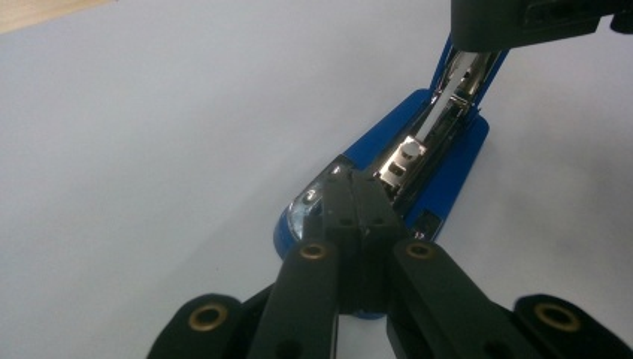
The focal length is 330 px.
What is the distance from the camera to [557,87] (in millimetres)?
232

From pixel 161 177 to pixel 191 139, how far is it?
0.083ft

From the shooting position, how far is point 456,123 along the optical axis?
0.509 feet

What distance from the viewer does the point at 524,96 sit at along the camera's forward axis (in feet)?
0.723

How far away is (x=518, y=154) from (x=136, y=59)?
23.1 centimetres

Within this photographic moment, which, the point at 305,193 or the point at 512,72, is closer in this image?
the point at 305,193

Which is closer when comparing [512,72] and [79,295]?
[79,295]

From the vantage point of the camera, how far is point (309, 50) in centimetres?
22.0

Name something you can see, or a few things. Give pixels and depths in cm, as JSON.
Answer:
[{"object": "blue stapler", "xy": [447, 160], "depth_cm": 15.5}]

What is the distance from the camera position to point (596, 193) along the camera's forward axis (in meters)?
0.176

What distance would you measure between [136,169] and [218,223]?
4.8cm

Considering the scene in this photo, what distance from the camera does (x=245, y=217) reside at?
14.0 cm

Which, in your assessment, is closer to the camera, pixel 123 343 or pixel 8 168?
pixel 123 343

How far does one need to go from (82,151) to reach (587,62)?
35.6 centimetres

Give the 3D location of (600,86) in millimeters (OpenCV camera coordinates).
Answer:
(214, -71, 242)

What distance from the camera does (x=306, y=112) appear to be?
18.3 cm

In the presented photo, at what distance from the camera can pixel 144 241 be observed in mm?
129

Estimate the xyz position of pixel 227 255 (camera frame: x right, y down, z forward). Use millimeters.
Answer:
(-36, 30, 130)
